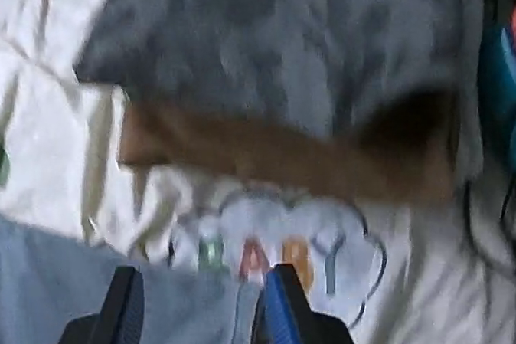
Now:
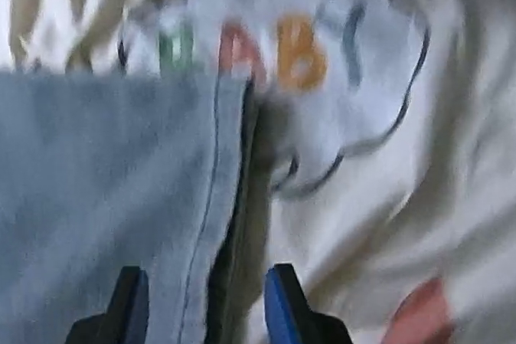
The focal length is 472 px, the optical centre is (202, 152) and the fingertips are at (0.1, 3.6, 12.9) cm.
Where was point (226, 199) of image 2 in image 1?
out of view
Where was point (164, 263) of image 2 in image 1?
out of view
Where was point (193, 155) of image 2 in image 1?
[218, 331]
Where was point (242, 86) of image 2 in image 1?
[255, 290]
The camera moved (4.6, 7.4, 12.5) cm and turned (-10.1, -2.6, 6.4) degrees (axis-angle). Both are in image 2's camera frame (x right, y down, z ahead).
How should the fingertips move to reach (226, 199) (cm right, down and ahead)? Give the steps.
In image 1: out of view, so can't triangulate
Depth: about 23.8 cm
Right of the camera = (x - centre x) * depth / focal length = (226 - 202) * 23.8 / 472 = 1.2 cm
Down from the camera = (y - centre y) * depth / focal length = (199 - 152) * 23.8 / 472 = 2.4 cm
Offset = (right, down, depth) - fingertips = (1.2, 2.4, 23.8) - (0.1, 3.6, 12.9) = (1.1, -1.2, 10.9) cm
Is that point where the fingertips would close? no
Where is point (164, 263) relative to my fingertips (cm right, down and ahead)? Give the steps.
In image 1: out of view, so can't triangulate
Depth: about 24.4 cm
Right of the camera: about -2.0 cm
Down from the camera: about 5.9 cm
Offset = (right, down, depth) - fingertips = (-2.0, 5.9, 24.4) - (0.1, 3.6, 12.9) = (-2.1, 2.3, 11.5) cm
Is that point where the fingertips would close? no
